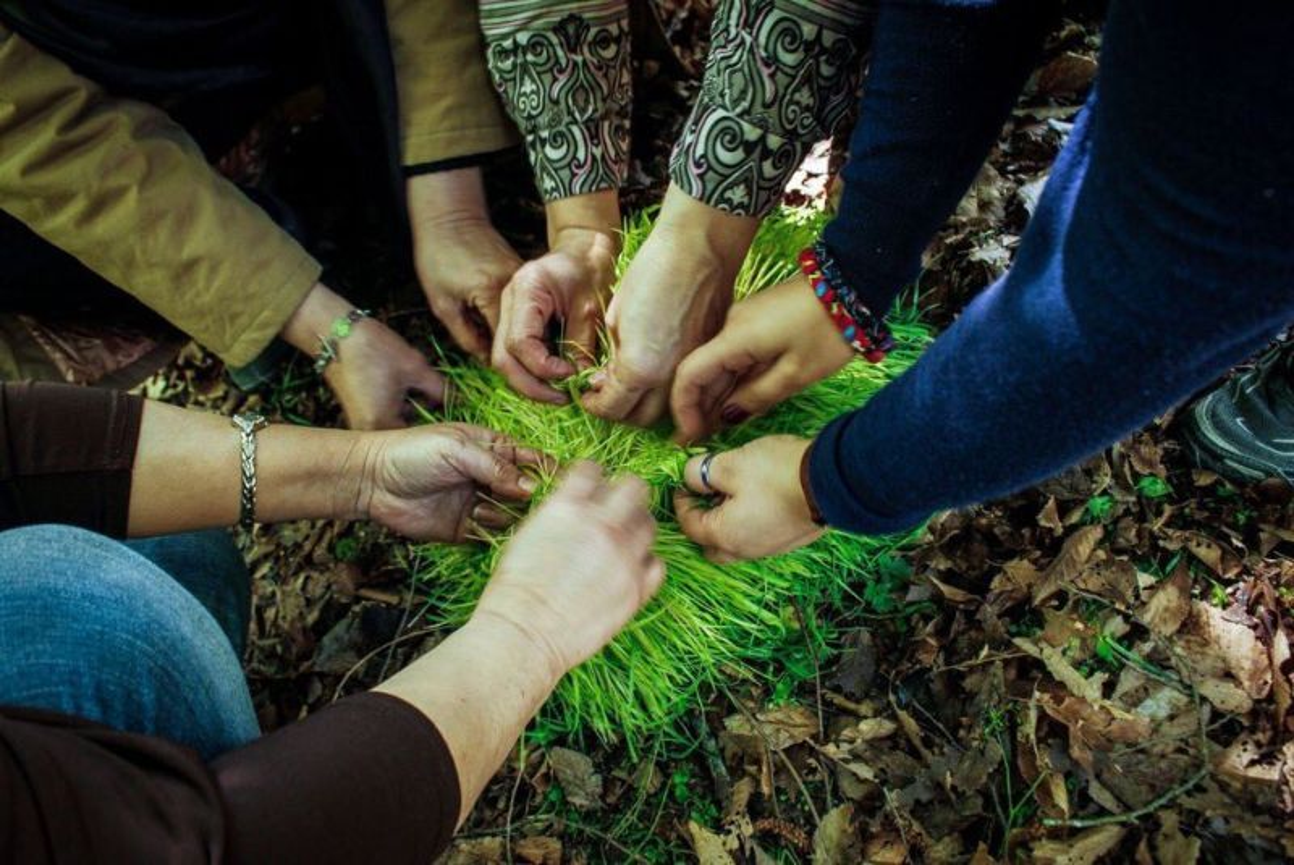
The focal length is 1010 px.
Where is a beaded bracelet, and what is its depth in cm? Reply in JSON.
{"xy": [845, 306], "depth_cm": 52.1}
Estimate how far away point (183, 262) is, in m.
0.620
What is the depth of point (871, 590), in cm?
62.9
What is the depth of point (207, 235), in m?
0.617
